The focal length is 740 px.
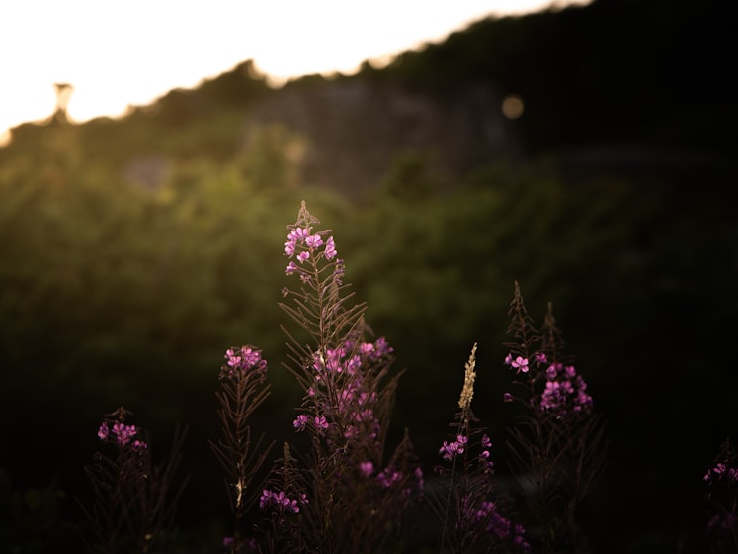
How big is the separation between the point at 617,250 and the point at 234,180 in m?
5.43

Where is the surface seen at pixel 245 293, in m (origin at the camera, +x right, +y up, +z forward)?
(-1.41, -0.19, 8.44)

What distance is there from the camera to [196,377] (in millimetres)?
7395

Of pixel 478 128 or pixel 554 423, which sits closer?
pixel 554 423

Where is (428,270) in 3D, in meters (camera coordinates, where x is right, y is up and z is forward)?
(0.79, 0.09, 9.98)

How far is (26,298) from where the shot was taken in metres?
6.93

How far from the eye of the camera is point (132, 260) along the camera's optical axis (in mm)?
8034

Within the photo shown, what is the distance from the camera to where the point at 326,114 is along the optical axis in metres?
24.1

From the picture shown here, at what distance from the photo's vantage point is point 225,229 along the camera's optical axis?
9.39 m

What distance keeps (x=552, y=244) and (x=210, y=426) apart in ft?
17.8

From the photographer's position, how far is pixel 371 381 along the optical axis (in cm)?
280

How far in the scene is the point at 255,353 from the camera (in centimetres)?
276

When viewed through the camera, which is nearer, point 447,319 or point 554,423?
point 554,423

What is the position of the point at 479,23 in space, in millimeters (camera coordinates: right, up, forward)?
(3962, 9099, 26738)

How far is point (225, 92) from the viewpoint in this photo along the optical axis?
32758mm

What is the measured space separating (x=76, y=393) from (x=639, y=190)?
1247cm

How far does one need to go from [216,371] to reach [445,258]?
4.25m

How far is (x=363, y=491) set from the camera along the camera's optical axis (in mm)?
2436

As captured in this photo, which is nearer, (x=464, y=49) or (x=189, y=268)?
(x=189, y=268)

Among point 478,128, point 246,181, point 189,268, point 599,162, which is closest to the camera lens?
point 189,268

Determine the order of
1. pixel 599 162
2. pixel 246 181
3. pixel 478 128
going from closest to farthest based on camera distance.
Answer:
pixel 246 181
pixel 599 162
pixel 478 128

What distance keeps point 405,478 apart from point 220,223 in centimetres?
715

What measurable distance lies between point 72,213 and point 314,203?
4.37 meters
